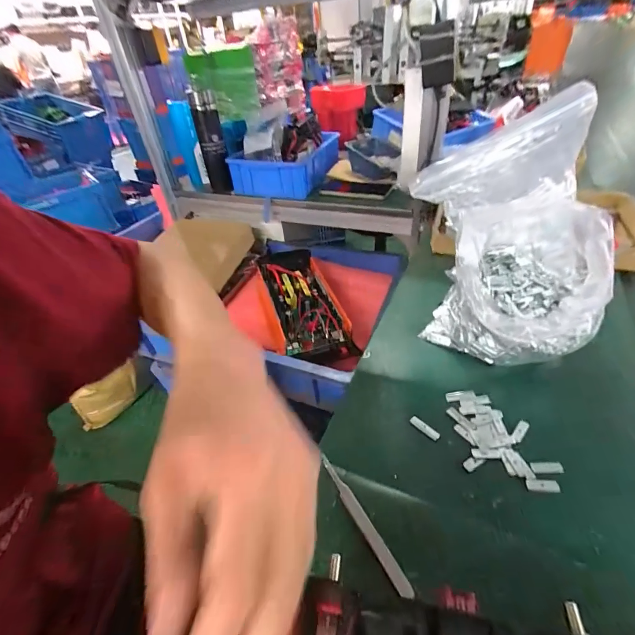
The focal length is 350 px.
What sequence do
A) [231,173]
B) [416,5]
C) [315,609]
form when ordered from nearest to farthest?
[315,609], [416,5], [231,173]

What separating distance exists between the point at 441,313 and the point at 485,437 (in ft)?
0.517

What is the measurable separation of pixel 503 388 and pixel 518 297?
10.4 cm

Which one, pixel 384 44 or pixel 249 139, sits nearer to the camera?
pixel 249 139

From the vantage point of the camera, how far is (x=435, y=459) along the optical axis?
321 mm

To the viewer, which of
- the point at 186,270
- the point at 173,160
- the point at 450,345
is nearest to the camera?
the point at 186,270

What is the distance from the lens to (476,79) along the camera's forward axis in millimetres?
2214

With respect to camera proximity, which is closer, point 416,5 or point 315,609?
point 315,609

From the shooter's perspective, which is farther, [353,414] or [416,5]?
[416,5]

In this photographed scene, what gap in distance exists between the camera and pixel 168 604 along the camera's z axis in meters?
0.134

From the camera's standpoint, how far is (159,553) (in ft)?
0.468

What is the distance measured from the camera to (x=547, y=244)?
40.3cm

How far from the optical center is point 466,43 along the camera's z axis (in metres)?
2.030

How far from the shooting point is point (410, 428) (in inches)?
13.69

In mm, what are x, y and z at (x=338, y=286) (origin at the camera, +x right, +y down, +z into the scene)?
(54, -79, 878)

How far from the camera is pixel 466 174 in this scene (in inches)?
15.44

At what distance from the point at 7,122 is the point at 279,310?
86.95 inches

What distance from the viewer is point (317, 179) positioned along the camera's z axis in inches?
34.94

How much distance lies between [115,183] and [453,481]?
2.559m

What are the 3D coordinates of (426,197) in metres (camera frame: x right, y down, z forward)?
(0.136, -0.151, 0.433)

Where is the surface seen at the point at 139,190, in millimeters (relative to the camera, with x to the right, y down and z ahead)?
(-1206, -863, 2344)

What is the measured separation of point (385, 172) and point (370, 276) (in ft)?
0.815

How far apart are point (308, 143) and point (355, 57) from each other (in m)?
1.888
